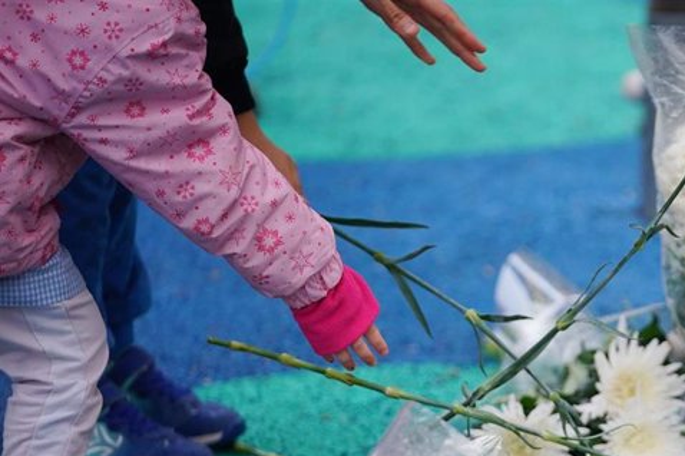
What's the distance from my viewpoint to the green flower stem at (506, 425), in cm? Format: JSON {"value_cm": 165}
Quick sanity check: the pink sleeve cuff more than 70 cm out from the camera? Format: JSON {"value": true}
Estimate the camera's range to the dark sneaker at (174, 402). I need it in cm. Format: JSON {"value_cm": 215}
depth check: the point at (401, 362) beyond the point at (95, 15)? Format: JSON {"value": true}
Does the point at (142, 410) appear closer to the camera than the point at (181, 141) in this picture? Format: JSON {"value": false}
Q: distance between the green flower stem at (506, 425) and the pink sleeve cuff at (338, 314), in cm? Format: JSON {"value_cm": 18}
what's the real distance the point at (181, 141) to the dark sneaker at (174, 402)
I need it in cm. Format: JSON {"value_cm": 55}
